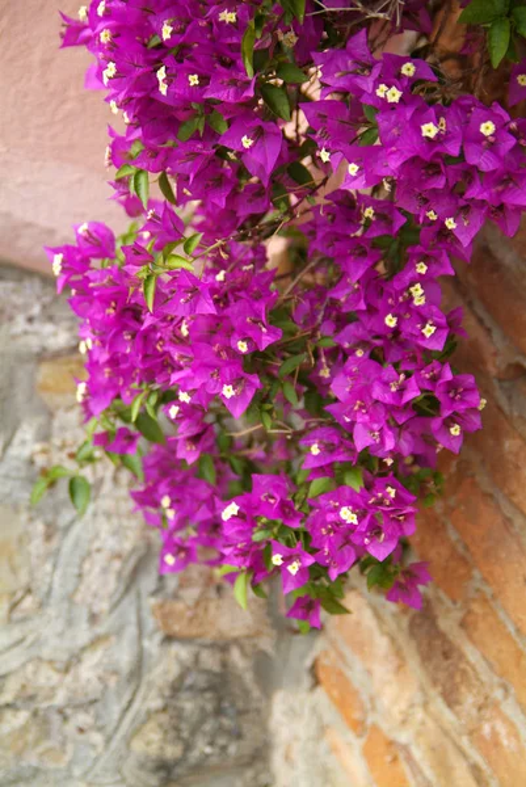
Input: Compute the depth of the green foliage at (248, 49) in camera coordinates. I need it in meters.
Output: Around 1.005 meters.
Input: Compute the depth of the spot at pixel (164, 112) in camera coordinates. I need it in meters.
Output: Around 1.086 meters.
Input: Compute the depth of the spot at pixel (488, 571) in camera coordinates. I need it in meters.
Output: Around 1.281 meters.
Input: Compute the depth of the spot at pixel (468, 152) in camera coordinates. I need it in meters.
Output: Around 1.023 meters.
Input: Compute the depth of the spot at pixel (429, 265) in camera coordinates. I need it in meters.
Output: Around 1.121 meters.
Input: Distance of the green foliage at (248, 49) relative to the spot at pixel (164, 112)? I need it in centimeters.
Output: Around 12.2 centimeters.
